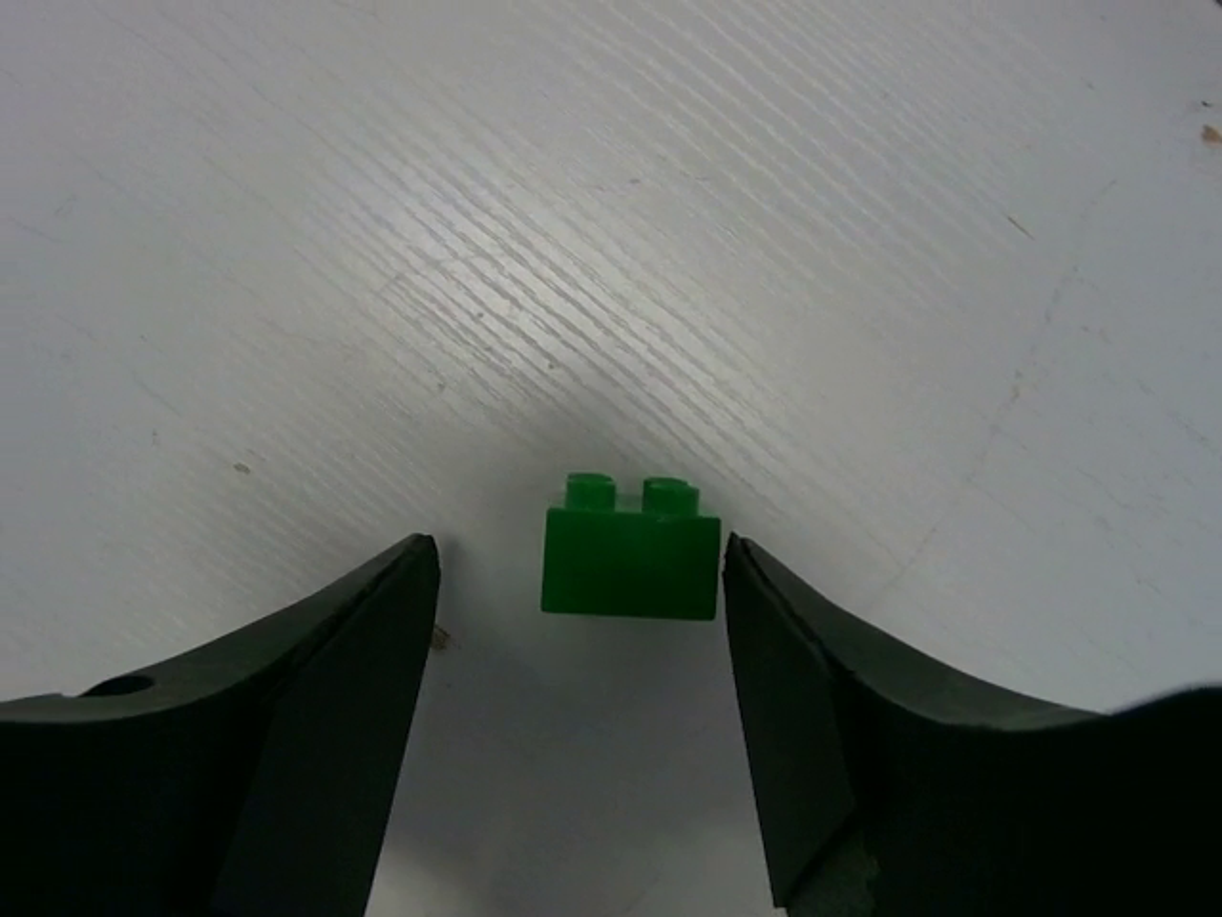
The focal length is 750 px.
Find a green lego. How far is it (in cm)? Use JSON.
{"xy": [621, 558], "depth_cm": 13.5}
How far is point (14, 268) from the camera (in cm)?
15.5
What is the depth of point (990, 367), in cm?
16.5
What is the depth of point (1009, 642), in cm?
17.0
